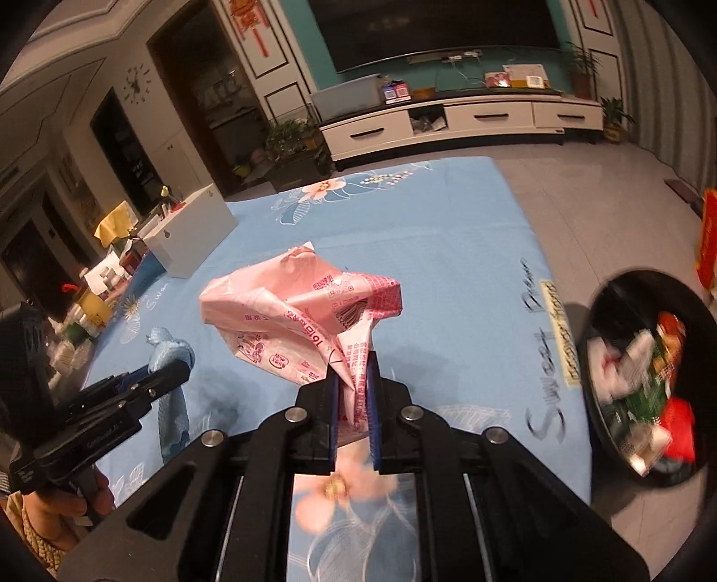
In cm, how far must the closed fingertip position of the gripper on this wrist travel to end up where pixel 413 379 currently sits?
9.8

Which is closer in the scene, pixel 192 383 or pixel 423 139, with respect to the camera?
pixel 192 383

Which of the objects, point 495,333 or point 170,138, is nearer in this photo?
point 495,333

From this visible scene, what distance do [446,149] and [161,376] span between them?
194.3 centimetres

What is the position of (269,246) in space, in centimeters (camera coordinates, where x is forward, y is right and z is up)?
(44.9, -14.5, 7.4)

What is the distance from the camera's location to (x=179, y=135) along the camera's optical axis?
6.972ft

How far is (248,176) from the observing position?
296.2cm

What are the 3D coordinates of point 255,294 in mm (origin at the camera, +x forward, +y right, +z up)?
(130, -49, -2)

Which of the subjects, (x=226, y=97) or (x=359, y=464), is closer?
(x=359, y=464)

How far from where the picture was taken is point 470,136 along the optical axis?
1.518 meters

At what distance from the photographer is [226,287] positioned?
13.8 cm

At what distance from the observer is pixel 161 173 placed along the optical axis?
2.488 metres

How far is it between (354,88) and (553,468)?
2010 millimetres

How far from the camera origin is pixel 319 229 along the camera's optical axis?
0.435 m

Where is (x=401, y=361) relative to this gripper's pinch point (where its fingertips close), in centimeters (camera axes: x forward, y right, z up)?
(9.5, 3.7, -2.4)

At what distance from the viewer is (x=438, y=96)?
139.9 centimetres

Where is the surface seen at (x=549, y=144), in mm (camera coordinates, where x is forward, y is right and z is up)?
(1345, 1337, 1006)

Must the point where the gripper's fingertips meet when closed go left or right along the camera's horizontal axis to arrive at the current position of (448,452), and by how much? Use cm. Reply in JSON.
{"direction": "right", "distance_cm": 2.3}

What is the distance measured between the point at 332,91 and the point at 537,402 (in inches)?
78.98

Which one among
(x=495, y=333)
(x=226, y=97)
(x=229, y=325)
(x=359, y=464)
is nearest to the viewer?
(x=229, y=325)

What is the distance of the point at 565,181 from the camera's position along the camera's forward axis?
1013 millimetres

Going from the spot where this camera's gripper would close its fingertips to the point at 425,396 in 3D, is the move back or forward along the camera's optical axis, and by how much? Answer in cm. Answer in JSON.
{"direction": "forward", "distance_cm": 6.5}

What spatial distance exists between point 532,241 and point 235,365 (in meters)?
0.367

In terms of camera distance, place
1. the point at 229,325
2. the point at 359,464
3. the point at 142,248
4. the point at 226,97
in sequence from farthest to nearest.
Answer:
the point at 226,97 → the point at 142,248 → the point at 359,464 → the point at 229,325

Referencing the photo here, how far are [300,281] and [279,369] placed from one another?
1.95 inches

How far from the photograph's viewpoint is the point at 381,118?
153.7 cm

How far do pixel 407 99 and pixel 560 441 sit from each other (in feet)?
6.296
